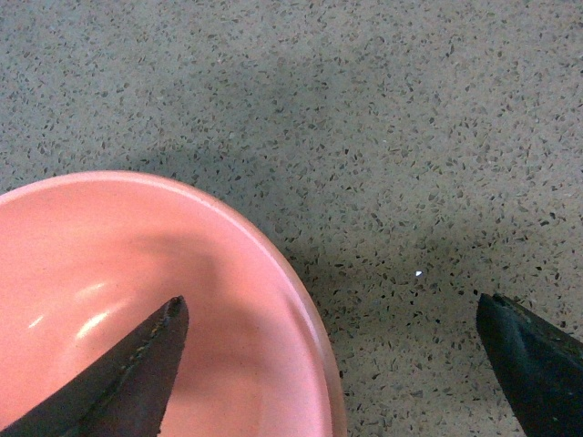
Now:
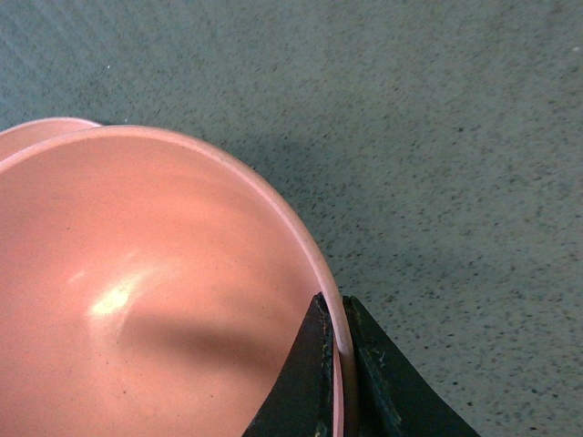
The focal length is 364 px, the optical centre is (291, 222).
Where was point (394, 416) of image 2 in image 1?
on the gripper
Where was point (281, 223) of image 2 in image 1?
moved
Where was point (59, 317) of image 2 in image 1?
out of view
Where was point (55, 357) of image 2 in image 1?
out of view
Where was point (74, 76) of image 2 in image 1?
out of view
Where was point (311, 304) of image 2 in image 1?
on the gripper
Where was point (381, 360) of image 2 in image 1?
on the gripper
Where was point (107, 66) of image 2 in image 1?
out of view
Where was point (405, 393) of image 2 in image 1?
on the gripper
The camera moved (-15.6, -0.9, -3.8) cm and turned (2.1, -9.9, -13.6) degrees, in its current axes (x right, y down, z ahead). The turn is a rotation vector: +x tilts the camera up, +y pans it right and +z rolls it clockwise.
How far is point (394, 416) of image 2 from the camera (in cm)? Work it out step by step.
In image 1: it moves with the camera, so can't triangulate
Depth by eye ≈ 6.0 cm
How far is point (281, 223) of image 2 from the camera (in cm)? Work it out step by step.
In image 1: it moved, so can't triangulate
Depth by eye ≈ 9.1 cm
